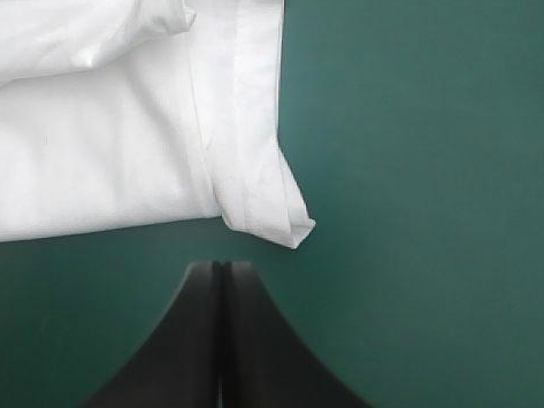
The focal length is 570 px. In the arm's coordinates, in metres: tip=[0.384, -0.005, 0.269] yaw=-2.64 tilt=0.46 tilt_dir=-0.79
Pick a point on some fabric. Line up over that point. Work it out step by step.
Fabric: pixel (94, 97)
Spot straight below the gripper: (261, 241)
Gap right in the image ≈ -0.094 m
Gap up in the image ≈ 0.078 m
Image right, in the arm's axes = (cos(yaw), sin(yaw)) = (cos(-2.64), sin(-2.64)) = (-0.877, -0.481)
Image up, in the arm's axes = (-sin(yaw), cos(yaw)) = (0.481, -0.877)
Move = gap right × image right + gap up × image up = -0.094 × (-0.877, -0.481) + 0.078 × (0.481, -0.877) = (0.120, -0.023) m
New position = tip + move = (0.384, -0.005) + (0.120, -0.023) = (0.504, -0.028) m
Length of the move = √(0.120² + (-0.023)²) = 0.122 m
Lined up to begin with (within 0.02 m)? 0.122 ≥ 0.02, so no
